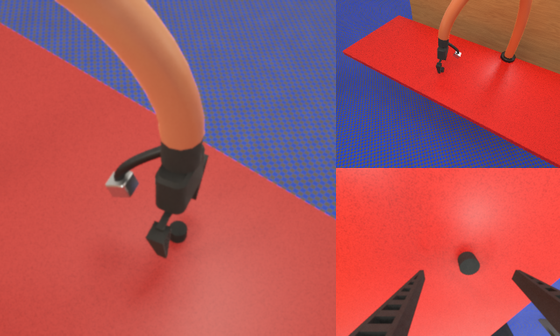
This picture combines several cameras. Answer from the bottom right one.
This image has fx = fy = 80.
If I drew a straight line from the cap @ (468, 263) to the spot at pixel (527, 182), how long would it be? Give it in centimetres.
Around 10.5 cm, point to point.
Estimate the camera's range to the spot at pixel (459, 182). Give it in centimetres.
About 8.1 cm from the camera.
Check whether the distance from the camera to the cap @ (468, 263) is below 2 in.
No.
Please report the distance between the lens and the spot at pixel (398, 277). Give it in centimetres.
Estimated at 13.8 cm.
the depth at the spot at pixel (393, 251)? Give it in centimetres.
Somewhere near 11.5 cm.
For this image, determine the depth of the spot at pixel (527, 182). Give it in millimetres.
82 mm.
